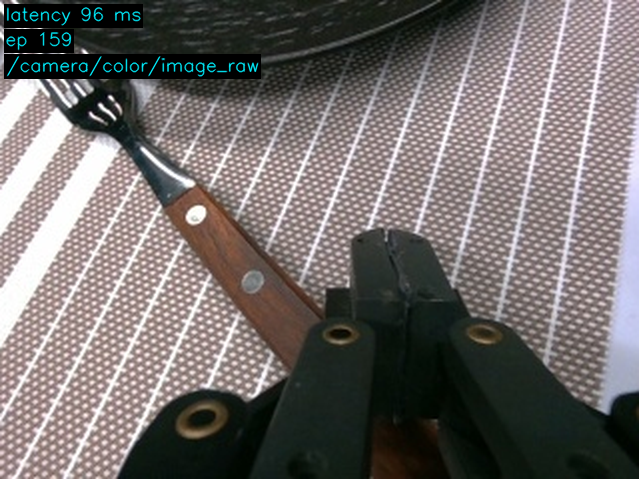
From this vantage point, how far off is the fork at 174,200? Approximately 12.8cm
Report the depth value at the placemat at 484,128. Approximately 12.6cm
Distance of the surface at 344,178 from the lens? Approximately 12.8cm
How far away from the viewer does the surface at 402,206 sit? Approximately 12.1cm
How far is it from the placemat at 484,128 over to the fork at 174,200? Approximately 9.3cm
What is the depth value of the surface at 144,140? Approximately 14.5cm
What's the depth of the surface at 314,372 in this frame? Approximately 6.2cm
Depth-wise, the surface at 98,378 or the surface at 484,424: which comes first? The surface at 484,424
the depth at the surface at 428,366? Approximately 7.5cm
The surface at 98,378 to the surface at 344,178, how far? Approximately 8.6cm
